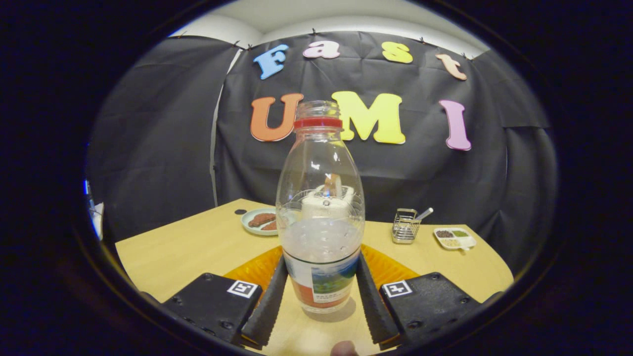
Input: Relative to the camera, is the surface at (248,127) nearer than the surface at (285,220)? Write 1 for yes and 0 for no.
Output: 0
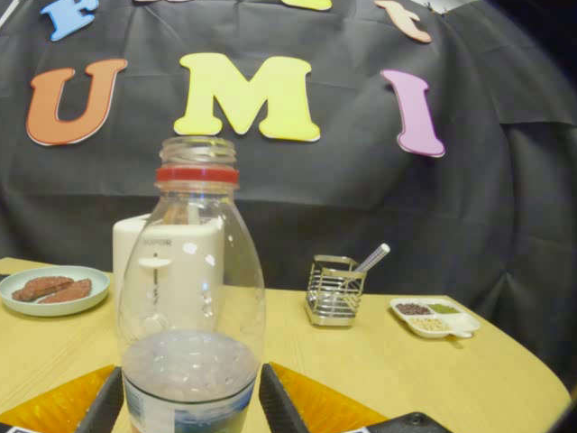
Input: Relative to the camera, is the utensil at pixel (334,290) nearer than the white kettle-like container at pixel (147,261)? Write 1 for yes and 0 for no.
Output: 0
